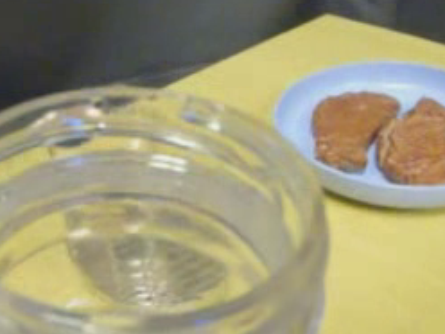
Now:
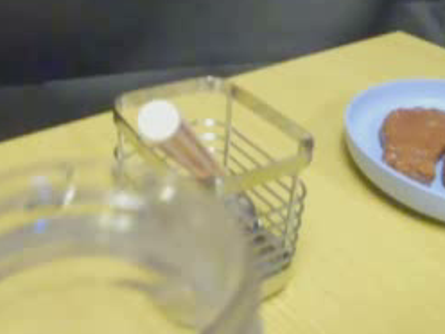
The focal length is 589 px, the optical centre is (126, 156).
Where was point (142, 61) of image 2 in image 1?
[79, 81]
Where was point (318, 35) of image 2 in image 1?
[247, 30]
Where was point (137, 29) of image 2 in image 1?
[69, 51]
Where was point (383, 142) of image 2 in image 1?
[314, 135]
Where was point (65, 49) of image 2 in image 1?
[1, 79]
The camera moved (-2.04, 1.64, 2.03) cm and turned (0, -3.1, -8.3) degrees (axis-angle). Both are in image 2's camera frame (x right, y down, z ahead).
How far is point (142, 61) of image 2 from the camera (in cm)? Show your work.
Match in image 1: (79, 81)
Lens distortion: too large to triangulate
Estimated depth ≈ 61.7 cm
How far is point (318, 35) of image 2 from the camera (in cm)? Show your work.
Match in image 1: (247, 30)
Lens distortion: too large to triangulate
Estimated depth ≈ 69.0 cm
